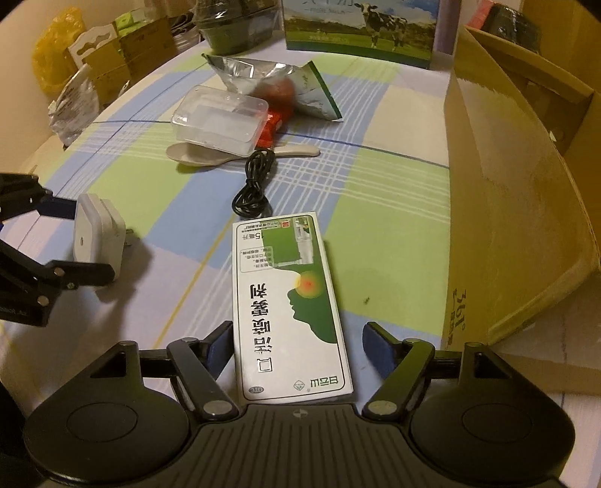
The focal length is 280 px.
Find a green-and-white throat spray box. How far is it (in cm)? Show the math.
Pixel: (289, 343)
Edges: (233, 317), (335, 302)
Size in the image = sqrt((335 - 233)^2 + (317 - 302)^2) = 103 px
Physical size: about 5.5 cm
Depth = focal length * physical size / size in the image = 280 * 5.5 / 103 = 15.0 cm
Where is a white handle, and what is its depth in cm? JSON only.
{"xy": [291, 149], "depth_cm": 26.5}
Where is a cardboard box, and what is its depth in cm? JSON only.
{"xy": [524, 266], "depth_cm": 7.9}
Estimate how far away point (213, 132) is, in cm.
25.3
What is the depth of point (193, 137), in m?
0.25
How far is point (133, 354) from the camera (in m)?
0.07
